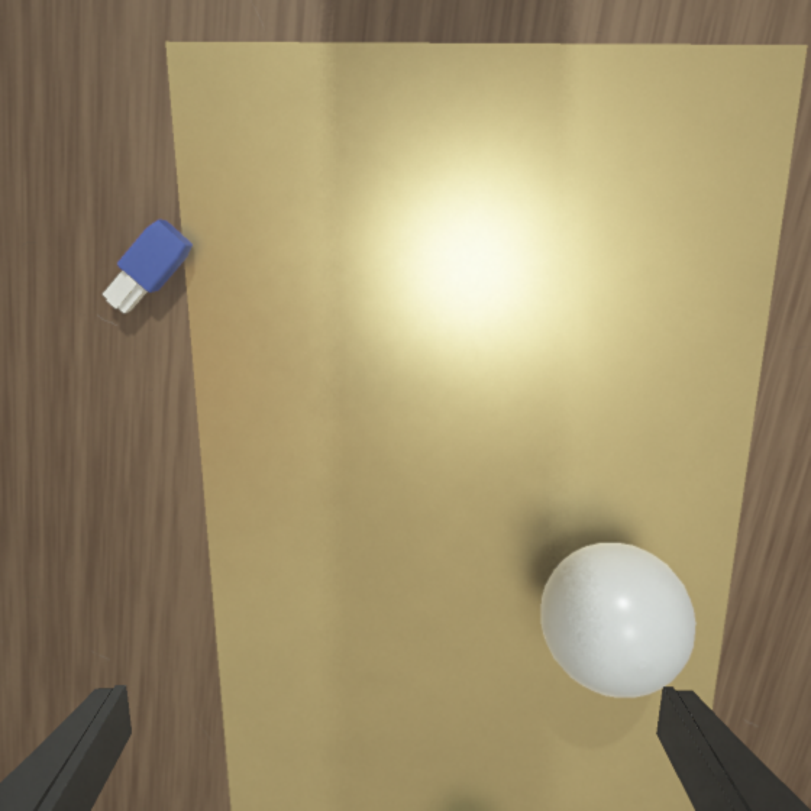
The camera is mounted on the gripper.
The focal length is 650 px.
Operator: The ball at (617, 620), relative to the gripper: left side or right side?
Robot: right
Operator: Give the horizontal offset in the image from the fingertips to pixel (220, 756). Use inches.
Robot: left: 3.8 in
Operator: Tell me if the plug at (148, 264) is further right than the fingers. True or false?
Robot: false
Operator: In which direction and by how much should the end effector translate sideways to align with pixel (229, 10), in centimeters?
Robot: left: 6.7 cm
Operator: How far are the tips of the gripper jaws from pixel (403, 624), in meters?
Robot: approx. 0.213 m
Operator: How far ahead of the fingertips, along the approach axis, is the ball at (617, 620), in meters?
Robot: approx. 0.125 m
